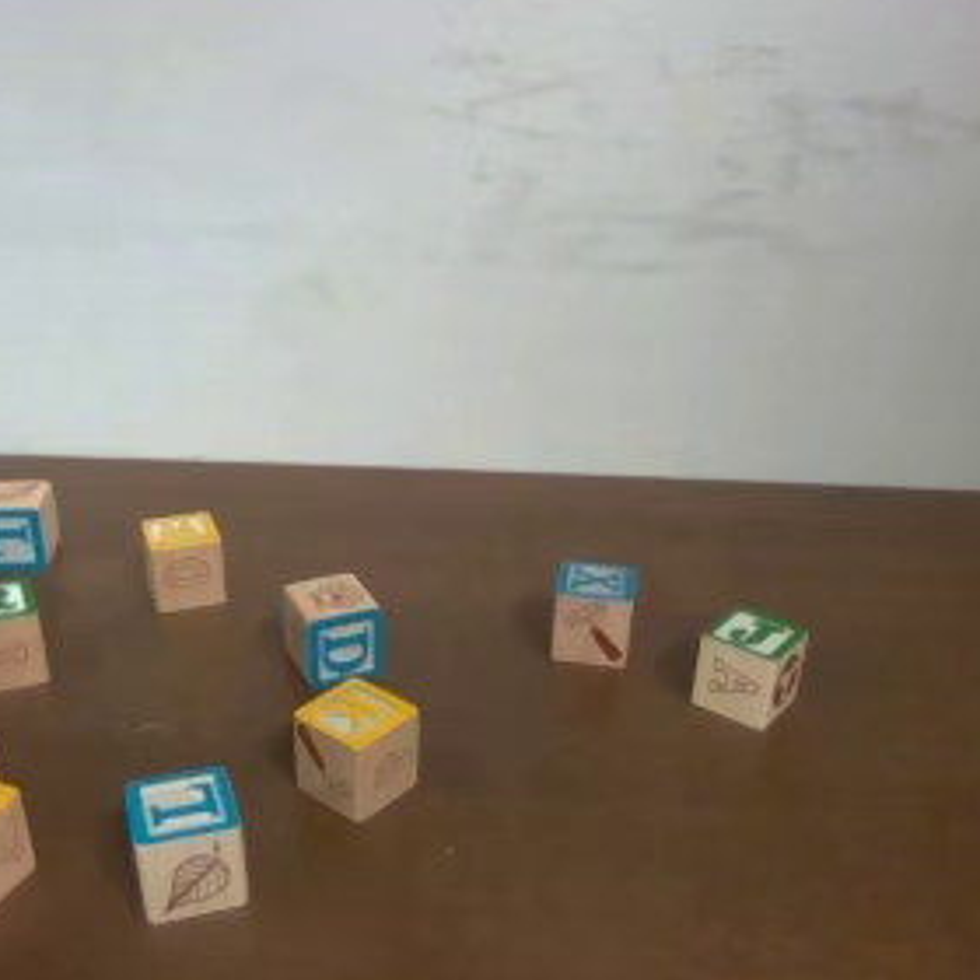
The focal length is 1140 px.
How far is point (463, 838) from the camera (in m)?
0.367
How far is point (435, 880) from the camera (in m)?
0.350
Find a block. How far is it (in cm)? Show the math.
Location: (187, 813)
Edges: (176, 776), (202, 914)
Span in the image = sqrt((202 - 176)^2 + (914 - 776)^2) = 140 px
Physical span ≈ 4.1 cm
Distance from the camera = focal length * physical span / span in the image = 1140 * 4.1 / 140 = 33.4 cm
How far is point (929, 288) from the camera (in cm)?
56.3
